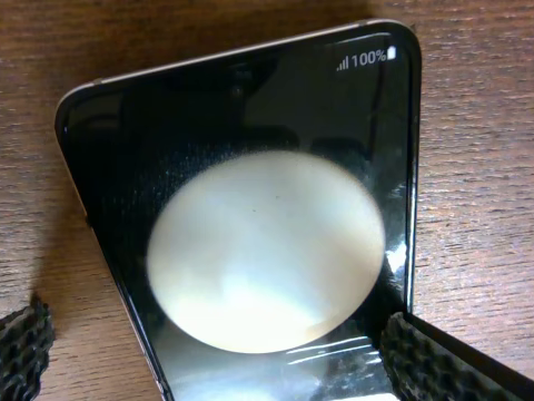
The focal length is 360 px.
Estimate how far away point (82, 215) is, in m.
0.085
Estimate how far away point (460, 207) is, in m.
0.092
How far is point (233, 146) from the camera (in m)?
0.076
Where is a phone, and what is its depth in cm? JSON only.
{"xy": [314, 93], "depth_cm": 7.2}
